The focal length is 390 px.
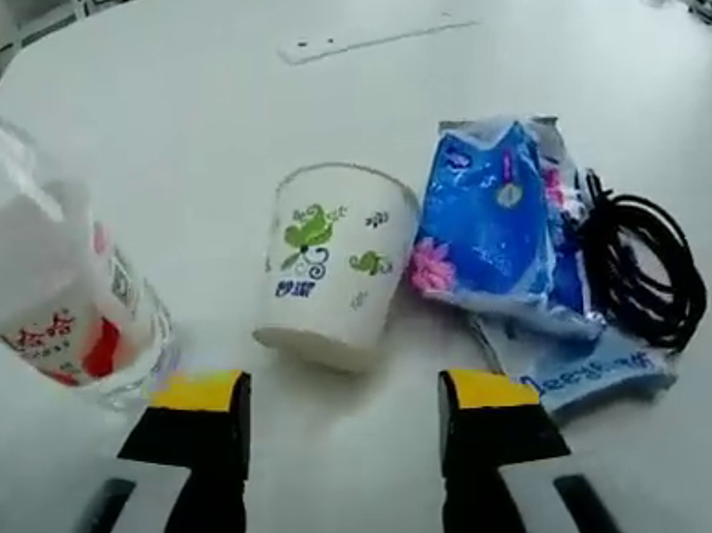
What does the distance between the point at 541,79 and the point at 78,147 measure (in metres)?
0.485

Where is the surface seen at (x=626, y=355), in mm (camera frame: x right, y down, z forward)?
(141, 53, 165)

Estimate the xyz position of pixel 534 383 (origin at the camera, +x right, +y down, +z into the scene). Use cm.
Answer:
(7.9, 5.5, 15.6)

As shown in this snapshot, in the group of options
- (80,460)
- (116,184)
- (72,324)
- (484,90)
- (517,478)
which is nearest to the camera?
(517,478)

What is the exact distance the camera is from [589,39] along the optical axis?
0.447 m

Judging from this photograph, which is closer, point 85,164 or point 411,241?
point 411,241

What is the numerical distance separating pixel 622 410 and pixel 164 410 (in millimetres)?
211

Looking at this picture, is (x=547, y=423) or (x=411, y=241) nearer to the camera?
(x=547, y=423)

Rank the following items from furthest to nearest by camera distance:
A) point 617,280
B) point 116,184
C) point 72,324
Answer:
point 116,184 > point 617,280 > point 72,324

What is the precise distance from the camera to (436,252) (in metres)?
0.191

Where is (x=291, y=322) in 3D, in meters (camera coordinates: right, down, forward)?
(-0.024, 0.021, 0.143)

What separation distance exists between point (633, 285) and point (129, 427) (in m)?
0.285

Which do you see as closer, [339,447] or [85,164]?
[339,447]

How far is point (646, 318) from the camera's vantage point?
0.177 meters

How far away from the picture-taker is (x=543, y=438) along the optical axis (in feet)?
0.237

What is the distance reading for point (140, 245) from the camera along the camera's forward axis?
22.8 cm

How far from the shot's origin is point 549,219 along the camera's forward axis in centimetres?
19.3

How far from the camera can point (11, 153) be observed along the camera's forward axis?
0.067m

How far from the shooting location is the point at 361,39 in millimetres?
397

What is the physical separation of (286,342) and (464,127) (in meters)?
0.186

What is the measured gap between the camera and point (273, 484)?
0.155 metres

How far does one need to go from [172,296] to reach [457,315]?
160 millimetres

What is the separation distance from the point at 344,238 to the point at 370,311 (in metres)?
0.031
